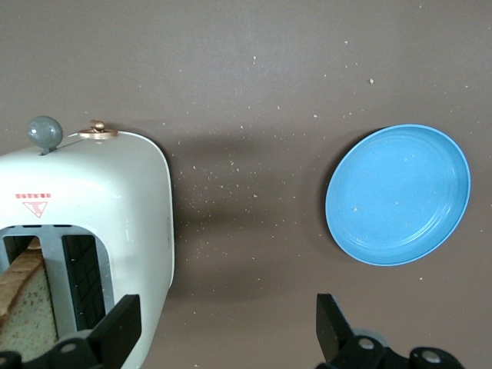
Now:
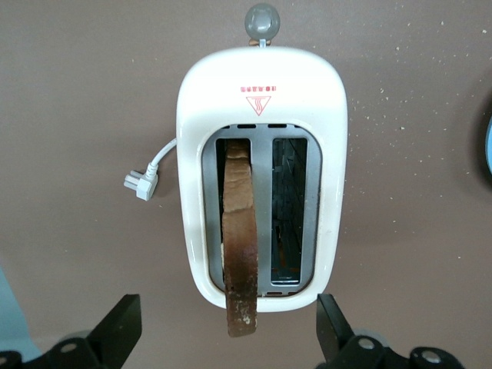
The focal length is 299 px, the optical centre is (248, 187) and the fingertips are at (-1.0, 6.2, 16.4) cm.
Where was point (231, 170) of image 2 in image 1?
[14, 267]
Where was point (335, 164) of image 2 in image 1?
[120, 258]
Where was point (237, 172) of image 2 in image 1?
[17, 271]
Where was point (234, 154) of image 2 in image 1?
[35, 245]
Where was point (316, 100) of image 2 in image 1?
[91, 205]
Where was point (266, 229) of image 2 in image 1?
[68, 316]
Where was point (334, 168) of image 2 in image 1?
[120, 262]
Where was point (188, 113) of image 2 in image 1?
out of view
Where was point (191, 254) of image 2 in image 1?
out of view
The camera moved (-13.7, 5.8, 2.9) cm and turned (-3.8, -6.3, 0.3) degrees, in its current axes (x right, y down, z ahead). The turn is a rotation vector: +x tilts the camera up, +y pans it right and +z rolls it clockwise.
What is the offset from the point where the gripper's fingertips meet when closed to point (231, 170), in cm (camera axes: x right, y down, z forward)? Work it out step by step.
Match in image 1: (14, 267)
Lens distortion: small
Corrected for the turn = (14, 267) rotated by (3.8, 6.3, -0.3) degrees = (66, 242)
Parallax in x = 66 - 231 = -165 px
Pixels from centre = 66 - 248 = -182 px
Depth = (focal length * move right - pixels from centre * move ahead) / parallax = (299 * (-13.7) - (-182) * 2.9) / (-165) = (-4096.3 - (-527.8)) / (-165) = -3568.5 / (-165) = 21.6 cm
Right of the camera = (x - centre x) * depth / focal length = (231 - 248) * 21.6 / 299 = -1.2 cm
Down from the camera = (y - centre y) * depth / focal length = (170 - 187) * 21.6 / 299 = -1.2 cm
Offset = (right, down, depth) - fingertips = (-1.2, -1.2, 21.6) - (-1.0, 6.2, 16.4) = (-0.2, -7.4, 5.2) cm
Would the fingertips close on that exact spot? no
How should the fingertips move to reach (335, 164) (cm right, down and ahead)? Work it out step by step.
Match in image 1: (120, 258)
Lens distortion: small
Corrected for the turn = (120, 258) rotated by (3.8, 6.3, -0.3) degrees = (159, 236)
Parallax in x = 159 - 335 = -176 px
Pixels from centre = 159 - 248 = -89 px
Depth = (focal length * move right - pixels from centre * move ahead) / parallax = (299 * (-13.7) - (-89) * 2.9) / (-176) = (-4096.3 - (-258.1)) / (-176) = -3838.2 / (-176) = 21.8 cm
Right of the camera = (x - centre x) * depth / focal length = (335 - 248) * 21.8 / 299 = 6.3 cm
Down from the camera = (y - centre y) * depth / focal length = (164 - 187) * 21.8 / 299 = -1.7 cm
Offset = (right, down, depth) - fingertips = (6.3, -1.7, 21.8) - (-1.0, 6.2, 16.4) = (7.3, -7.9, 5.4) cm
Would the fingertips close on that exact spot? no
